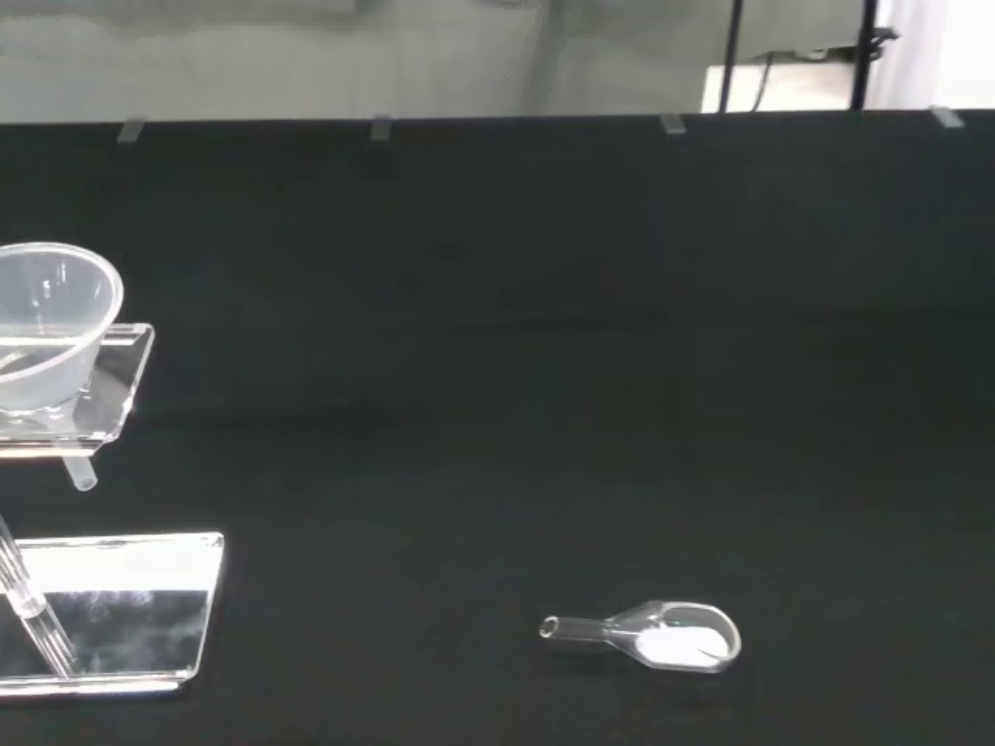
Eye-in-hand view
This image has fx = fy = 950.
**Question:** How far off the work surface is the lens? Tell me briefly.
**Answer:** The lens's height over the work surface is 46.2 cm.

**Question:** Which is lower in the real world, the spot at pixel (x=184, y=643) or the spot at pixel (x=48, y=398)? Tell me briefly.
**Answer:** The one that's lower is the spot at pixel (x=184, y=643).

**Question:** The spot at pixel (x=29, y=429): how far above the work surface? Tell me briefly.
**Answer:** The spot at pixel (x=29, y=429) is 17.5 cm above the work surface.

